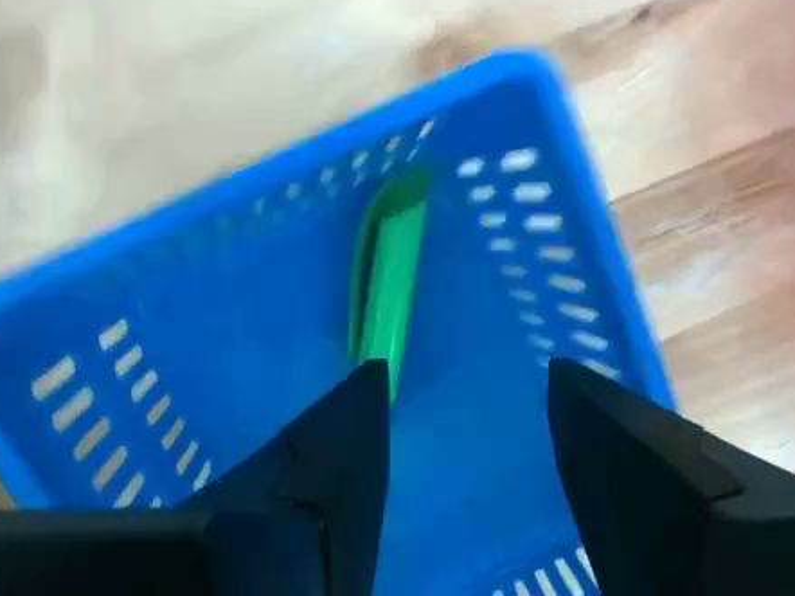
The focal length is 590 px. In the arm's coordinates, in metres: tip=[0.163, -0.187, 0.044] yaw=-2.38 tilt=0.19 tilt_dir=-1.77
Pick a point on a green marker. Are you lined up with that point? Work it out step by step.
Green marker: pixel (391, 272)
Going straight down, the gripper lands at: (413, 295)
Offset right in the image ≈ -0.007 m
Offset up in the image ≈ 0.010 m
Image right, in the arm's axes = (cos(yaw), sin(yaw)) = (cos(-2.38), sin(-2.38)) = (-0.724, -0.690)
Image up, in the arm's axes = (-sin(yaw), cos(yaw)) = (0.690, -0.724)
Move = offset right · image right + offset up · image up = -0.007 · (-0.724, -0.690) + 0.010 · (0.690, -0.724) = (0.012, -0.002) m
Target = tip + move = (0.163, -0.187) + (0.012, -0.002) = (0.175, -0.189) m
Distance to move = √(0.012² + (-0.002)²) = 0.012 m
Lined up (within 0.02 m)? 0.012 < 0.02, so yes
